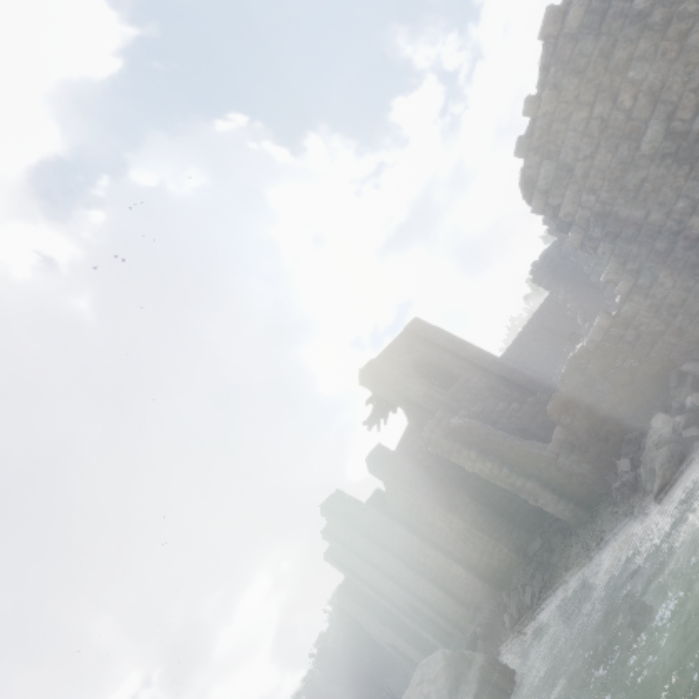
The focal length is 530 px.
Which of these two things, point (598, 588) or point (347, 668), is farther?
point (347, 668)

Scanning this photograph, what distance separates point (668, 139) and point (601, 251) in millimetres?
3021

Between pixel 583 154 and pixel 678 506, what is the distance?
899 centimetres

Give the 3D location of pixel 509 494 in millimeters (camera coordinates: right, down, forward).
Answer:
(7976, 7508, 26961)

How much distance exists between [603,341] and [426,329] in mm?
18444

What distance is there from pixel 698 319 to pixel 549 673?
38.6 ft

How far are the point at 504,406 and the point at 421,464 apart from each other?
18.8 ft

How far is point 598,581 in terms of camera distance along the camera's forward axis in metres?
16.6

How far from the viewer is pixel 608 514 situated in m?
18.8

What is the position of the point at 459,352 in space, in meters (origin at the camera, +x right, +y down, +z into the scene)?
(6.57, 0.47, 33.34)

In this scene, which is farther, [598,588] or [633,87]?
[598,588]

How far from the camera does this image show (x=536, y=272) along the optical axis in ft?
108

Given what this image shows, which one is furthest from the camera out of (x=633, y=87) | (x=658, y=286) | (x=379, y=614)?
(x=379, y=614)

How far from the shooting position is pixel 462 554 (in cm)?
2882

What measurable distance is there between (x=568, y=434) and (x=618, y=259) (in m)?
7.04

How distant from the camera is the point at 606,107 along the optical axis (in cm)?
1346

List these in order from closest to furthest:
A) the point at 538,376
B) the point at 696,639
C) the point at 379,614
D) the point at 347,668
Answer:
the point at 696,639 < the point at 538,376 < the point at 379,614 < the point at 347,668

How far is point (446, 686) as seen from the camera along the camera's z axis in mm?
22035

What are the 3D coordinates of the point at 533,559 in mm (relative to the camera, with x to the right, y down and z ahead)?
(8350, 9818, 24326)

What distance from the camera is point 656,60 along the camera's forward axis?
12.5m

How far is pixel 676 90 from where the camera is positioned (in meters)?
12.6

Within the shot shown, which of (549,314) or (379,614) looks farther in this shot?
(379,614)

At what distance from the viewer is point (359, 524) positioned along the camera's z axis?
116 ft
